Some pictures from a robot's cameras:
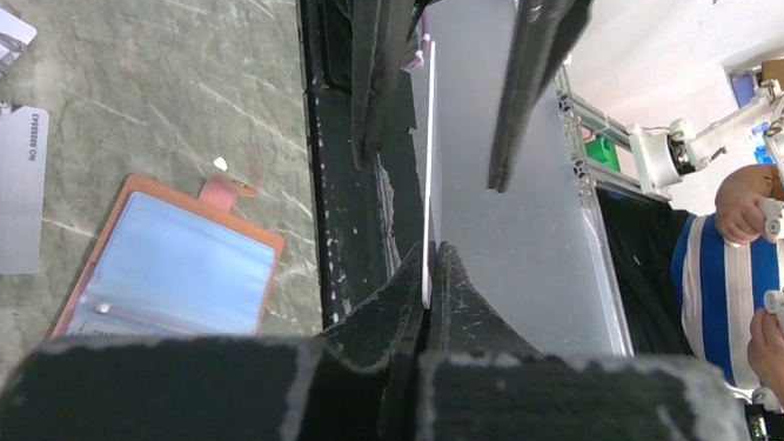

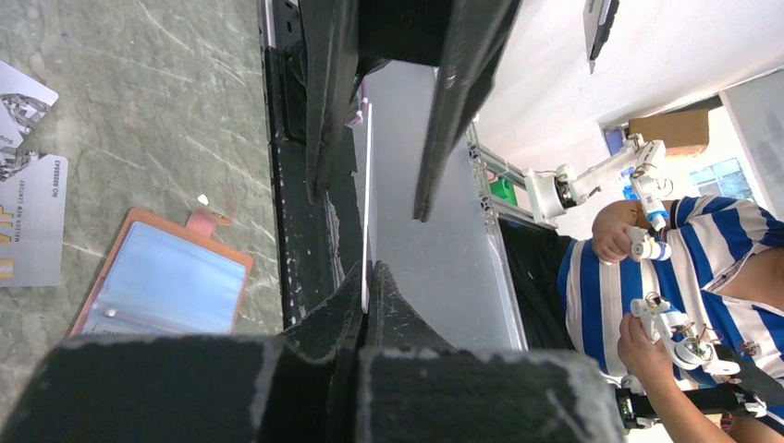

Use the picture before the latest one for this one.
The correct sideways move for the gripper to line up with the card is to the left.
